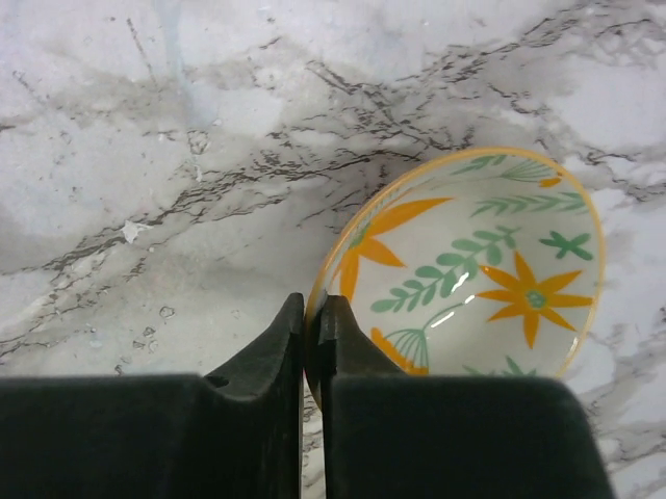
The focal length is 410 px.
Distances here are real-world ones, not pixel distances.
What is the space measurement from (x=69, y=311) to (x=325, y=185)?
115 mm

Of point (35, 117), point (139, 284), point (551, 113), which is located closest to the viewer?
point (35, 117)

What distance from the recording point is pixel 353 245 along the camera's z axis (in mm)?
169

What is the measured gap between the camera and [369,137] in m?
0.171

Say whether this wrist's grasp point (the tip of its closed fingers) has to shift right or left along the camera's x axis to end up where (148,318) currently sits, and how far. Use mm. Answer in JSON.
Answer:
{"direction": "left", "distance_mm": 72}

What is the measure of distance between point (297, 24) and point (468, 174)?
87mm

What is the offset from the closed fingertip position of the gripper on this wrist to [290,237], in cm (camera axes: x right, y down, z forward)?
(-1.2, -2.4, 2.7)

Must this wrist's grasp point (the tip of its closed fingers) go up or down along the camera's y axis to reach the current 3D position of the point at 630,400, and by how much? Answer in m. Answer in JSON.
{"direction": "down", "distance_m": 0.084}

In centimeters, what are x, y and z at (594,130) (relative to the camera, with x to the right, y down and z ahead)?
(12.7, -5.9, 19.8)

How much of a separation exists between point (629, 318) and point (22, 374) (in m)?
0.321

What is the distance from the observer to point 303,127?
0.533 feet

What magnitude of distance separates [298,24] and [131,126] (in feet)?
0.234

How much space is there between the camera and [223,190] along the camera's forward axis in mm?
163

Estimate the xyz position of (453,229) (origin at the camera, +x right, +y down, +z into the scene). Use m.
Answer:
(0.053, -0.010, 0.183)

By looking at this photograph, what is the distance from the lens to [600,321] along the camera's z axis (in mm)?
244

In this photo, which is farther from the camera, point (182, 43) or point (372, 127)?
point (372, 127)

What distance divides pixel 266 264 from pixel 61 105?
9.4 centimetres

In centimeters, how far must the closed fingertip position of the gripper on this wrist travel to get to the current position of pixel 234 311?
5.0

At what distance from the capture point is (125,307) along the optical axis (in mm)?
168

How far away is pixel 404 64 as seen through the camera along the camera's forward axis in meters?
0.164

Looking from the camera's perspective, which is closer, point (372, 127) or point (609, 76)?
point (372, 127)

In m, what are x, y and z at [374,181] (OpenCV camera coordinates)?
(0.017, -0.030, 0.178)

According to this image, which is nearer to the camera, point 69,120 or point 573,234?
point 69,120

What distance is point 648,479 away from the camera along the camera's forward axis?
1.026ft

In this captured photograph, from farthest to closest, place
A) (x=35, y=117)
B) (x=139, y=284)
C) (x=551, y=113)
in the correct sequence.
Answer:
(x=551, y=113), (x=139, y=284), (x=35, y=117)

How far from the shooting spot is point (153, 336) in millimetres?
175

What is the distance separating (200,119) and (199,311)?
80 mm
